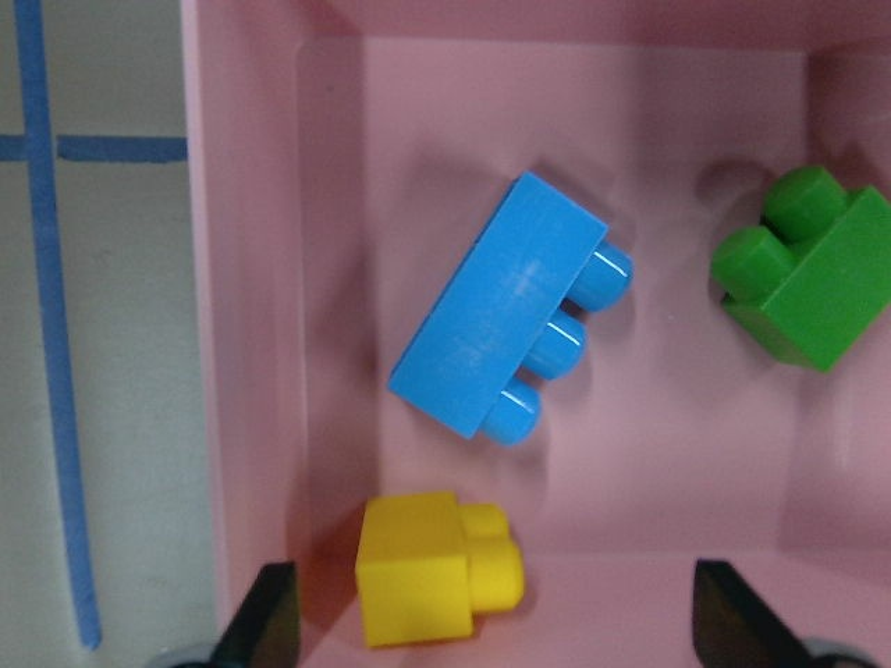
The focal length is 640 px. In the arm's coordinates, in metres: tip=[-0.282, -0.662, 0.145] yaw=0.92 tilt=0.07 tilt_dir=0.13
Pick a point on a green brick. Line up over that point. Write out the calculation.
Green brick: at (805, 277)
Going straight down, the gripper lands at: (462, 414)
Offset right in the image ≈ 0.134 m
Offset up in the image ≈ 0.064 m
Image right, in the arm's axes = (cos(yaw), sin(yaw)) = (cos(0.92), sin(0.92)) = (0.606, 0.796)
Image up, in the arm's axes = (-sin(yaw), cos(yaw)) = (-0.796, 0.606)
Move = offset right × image right + offset up × image up = 0.134 × (0.606, 0.796) + 0.064 × (-0.796, 0.606) = (0.030, 0.145) m
Target = tip + move = (-0.282, -0.662) + (0.030, 0.145) = (-0.252, -0.517) m
Length of the move = √(0.030² + 0.145²) = 0.148 m
Lined up before the move (within 0.02 m)? 0.148 ≥ 0.02, so no
